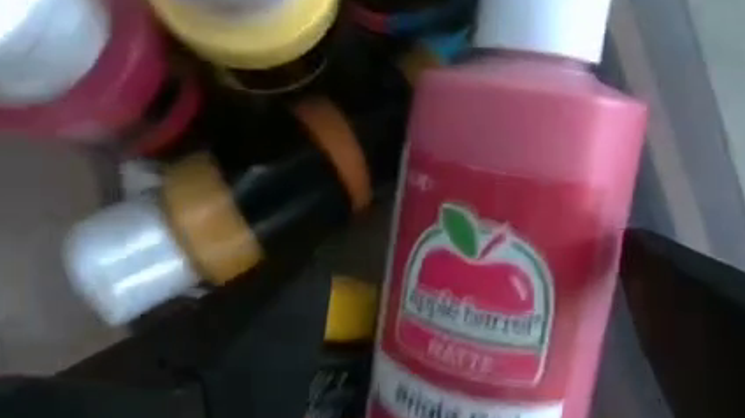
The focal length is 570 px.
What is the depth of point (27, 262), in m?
0.154
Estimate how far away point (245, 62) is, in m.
0.096
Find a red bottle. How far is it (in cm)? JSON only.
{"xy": [501, 259], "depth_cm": 10.0}
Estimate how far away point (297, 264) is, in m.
0.088
